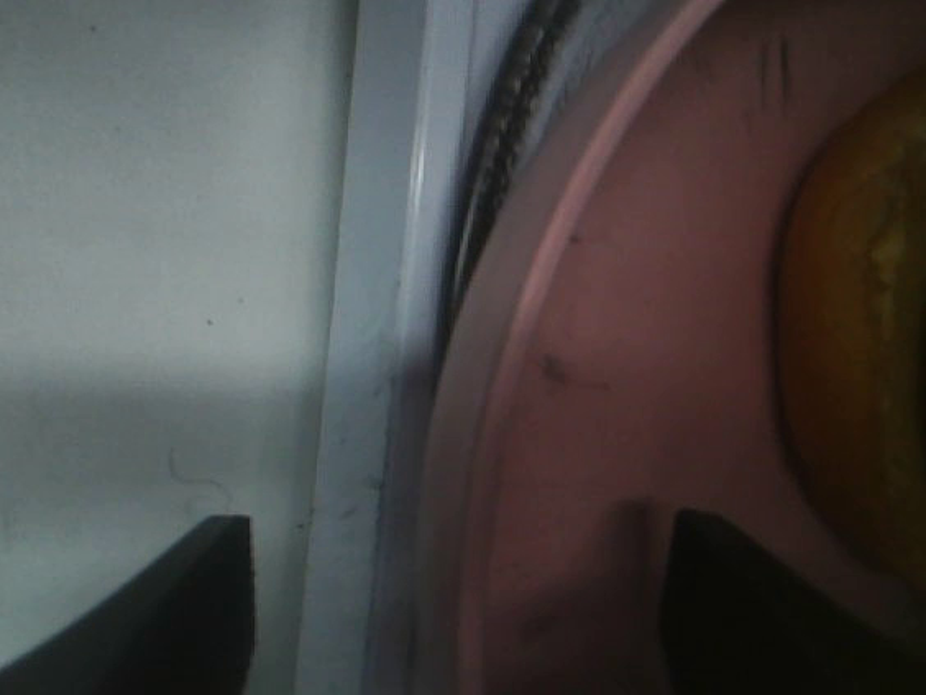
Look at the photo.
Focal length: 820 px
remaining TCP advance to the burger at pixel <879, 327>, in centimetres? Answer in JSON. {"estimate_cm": 3.4}
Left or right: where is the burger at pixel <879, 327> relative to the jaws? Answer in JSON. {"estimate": "right"}
